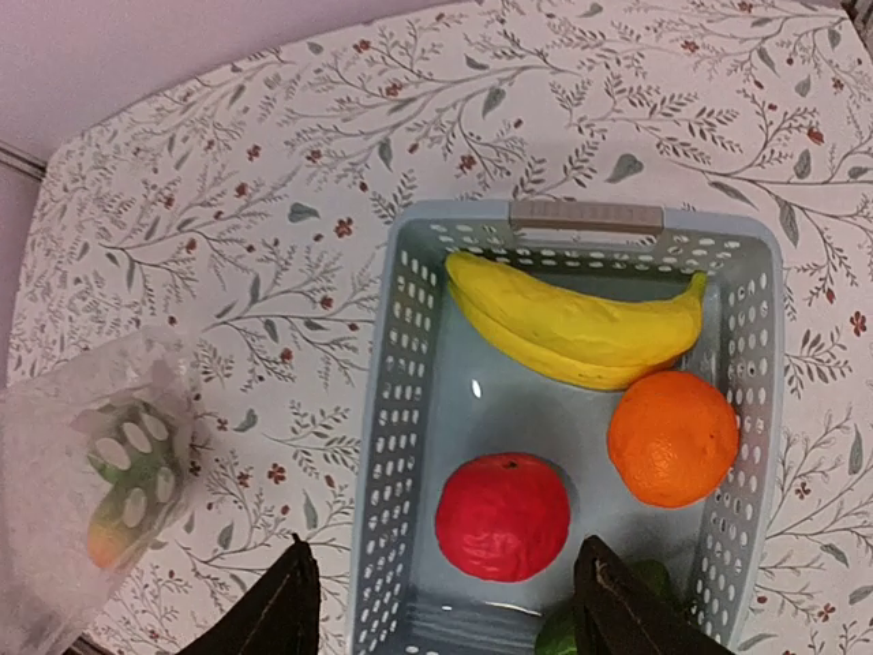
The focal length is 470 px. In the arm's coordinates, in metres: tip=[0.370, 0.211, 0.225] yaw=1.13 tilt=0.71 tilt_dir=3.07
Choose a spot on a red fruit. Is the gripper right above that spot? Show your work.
Red fruit: pixel (502, 516)
Where the gripper would land: (524, 482)
Gap right in the image ≈ -0.010 m
Gap up in the image ≈ -0.016 m
Image right, in the arm's axes = (cos(yaw), sin(yaw)) = (cos(1.13), sin(1.13)) = (0.427, 0.904)
Image up, in the arm's axes = (-sin(yaw), cos(yaw)) = (-0.904, 0.427)
Move = gap right × image right + gap up × image up = -0.010 × (0.427, 0.904) + (-0.016) × (-0.904, 0.427) = (0.010, -0.016) m
Target = tip + move = (0.370, 0.211) + (0.010, -0.016) = (0.380, 0.195) m
Distance to move = √(0.010² + (-0.016)²) = 0.019 m
Lined up (within 0.02 m)? 0.019 < 0.02, so yes
